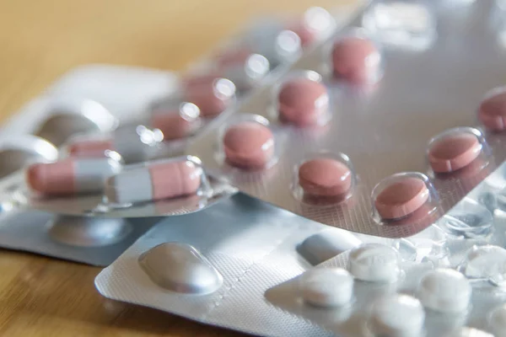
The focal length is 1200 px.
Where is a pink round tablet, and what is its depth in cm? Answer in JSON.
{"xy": [401, 198], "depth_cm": 19.5}
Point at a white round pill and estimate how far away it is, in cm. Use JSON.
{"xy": [326, 286], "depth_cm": 18.3}
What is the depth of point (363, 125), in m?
0.222
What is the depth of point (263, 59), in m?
0.270
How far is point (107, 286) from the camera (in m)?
0.192
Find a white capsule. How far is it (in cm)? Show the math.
Position in the image: (154, 182)
Opposite edges: (104, 191), (201, 173)
Size in the image = √((201 - 104)² + (191 - 173)²) = 99 px
True size ≈ 1.7 cm
Depth = focal length × true size / size in the image = 1200 × 1.7 / 99 = 20.6 cm
